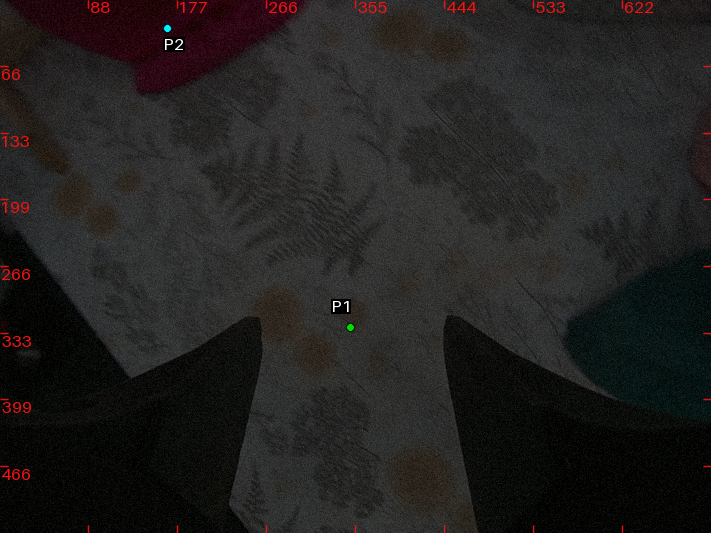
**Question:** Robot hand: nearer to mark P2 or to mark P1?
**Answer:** Mark P1

